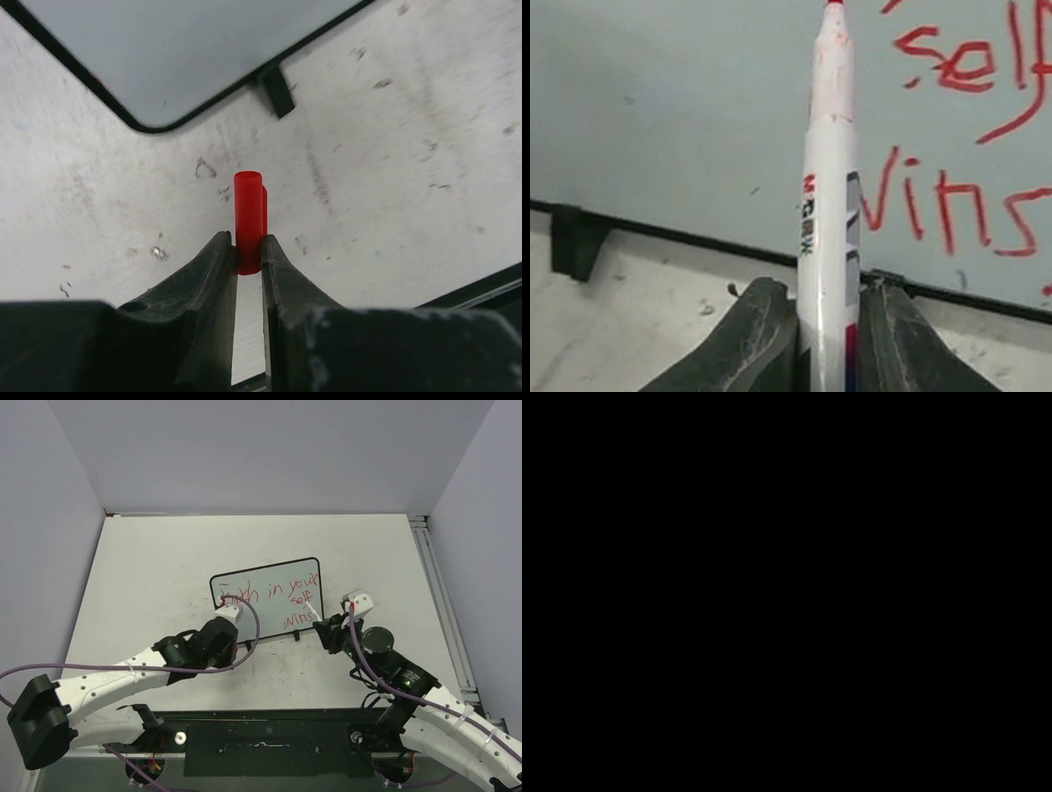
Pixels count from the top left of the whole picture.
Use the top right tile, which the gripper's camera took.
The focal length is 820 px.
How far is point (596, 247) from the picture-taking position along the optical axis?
0.38m

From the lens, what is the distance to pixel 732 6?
0.981 ft

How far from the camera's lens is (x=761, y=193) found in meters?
0.33

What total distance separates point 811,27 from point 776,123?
41 millimetres

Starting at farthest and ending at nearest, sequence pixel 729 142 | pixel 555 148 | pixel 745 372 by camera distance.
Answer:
pixel 555 148 → pixel 729 142 → pixel 745 372

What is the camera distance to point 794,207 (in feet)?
1.07

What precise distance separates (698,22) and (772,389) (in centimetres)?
23.2

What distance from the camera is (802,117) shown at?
12.09 inches

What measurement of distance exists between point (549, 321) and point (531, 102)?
0.10 metres

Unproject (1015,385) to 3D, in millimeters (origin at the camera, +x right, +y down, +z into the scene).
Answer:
(89, 75, 319)

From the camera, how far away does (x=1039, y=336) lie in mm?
325

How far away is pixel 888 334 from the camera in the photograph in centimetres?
10.9

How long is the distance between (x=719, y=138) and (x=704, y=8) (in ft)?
0.17

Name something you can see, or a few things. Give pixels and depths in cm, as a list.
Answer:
- white marker [824,151]: 14.1 cm
- whiteboard [670,66]: 32.0 cm

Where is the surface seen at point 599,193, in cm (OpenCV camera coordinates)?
(-8.3, -0.1, 36.0)

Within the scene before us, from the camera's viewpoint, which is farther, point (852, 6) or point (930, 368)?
point (852, 6)

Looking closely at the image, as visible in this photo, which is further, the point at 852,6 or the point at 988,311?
the point at 988,311

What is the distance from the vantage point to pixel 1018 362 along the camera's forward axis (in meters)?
0.32
